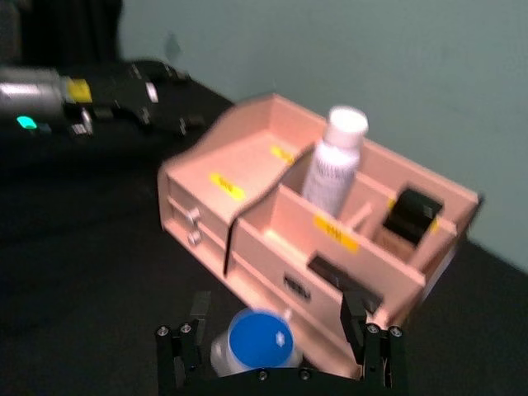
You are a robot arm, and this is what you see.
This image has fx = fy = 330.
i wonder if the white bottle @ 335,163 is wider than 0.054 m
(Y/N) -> N
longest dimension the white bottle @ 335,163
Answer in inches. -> approximately 3.9 in
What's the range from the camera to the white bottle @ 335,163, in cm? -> approximately 29.0 cm
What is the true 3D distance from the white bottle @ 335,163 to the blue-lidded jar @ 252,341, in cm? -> approximately 16.5 cm
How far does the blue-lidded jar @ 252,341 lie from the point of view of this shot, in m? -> approximately 0.257 m
